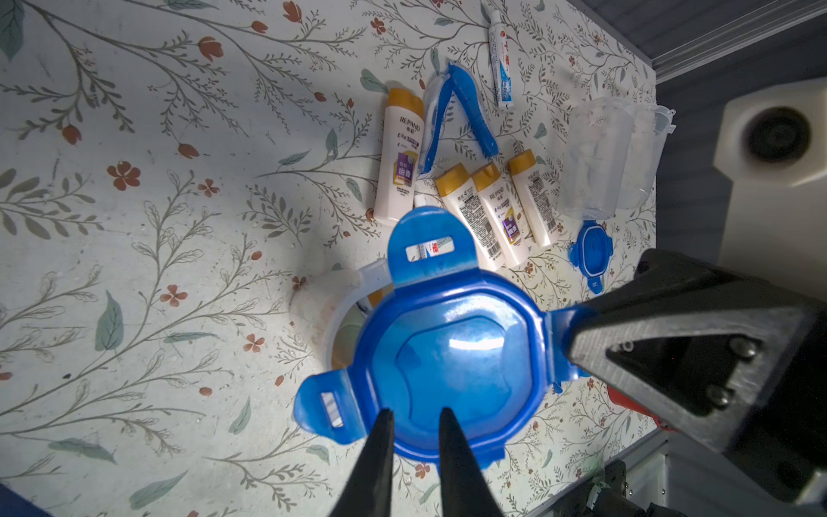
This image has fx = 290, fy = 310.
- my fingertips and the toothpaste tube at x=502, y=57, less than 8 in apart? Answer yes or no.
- No.
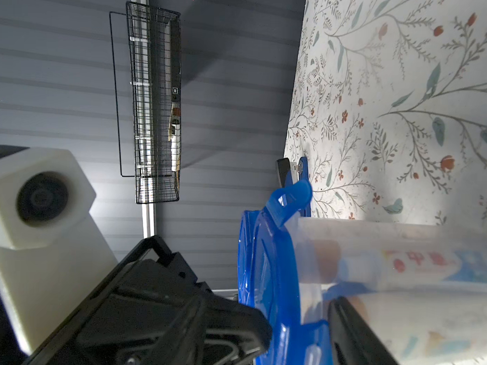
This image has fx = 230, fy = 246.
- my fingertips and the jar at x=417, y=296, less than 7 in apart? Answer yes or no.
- Yes.
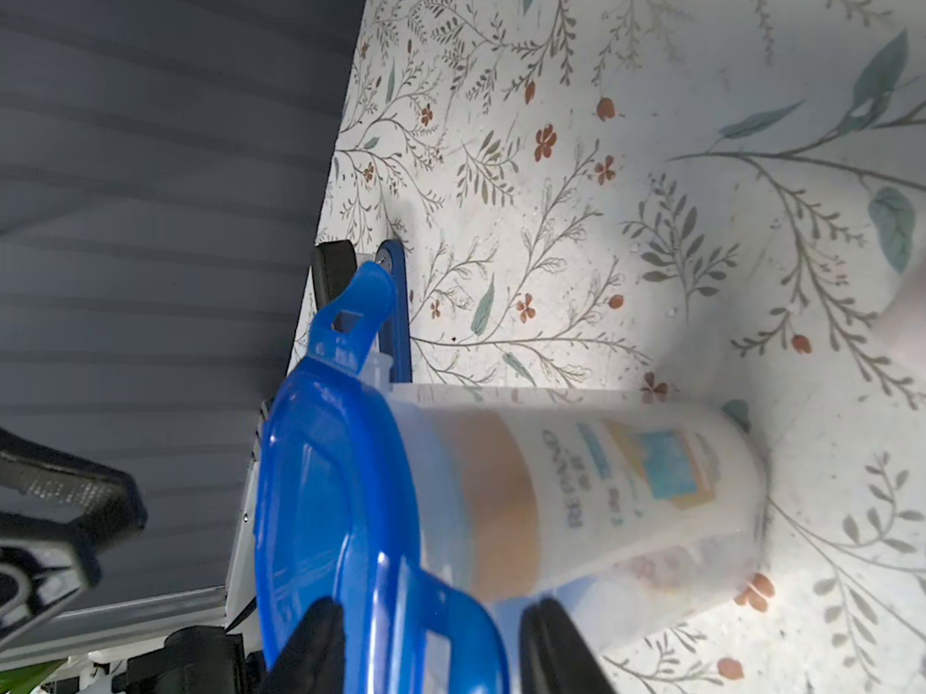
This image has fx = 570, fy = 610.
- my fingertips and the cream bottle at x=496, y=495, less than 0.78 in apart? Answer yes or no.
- No.
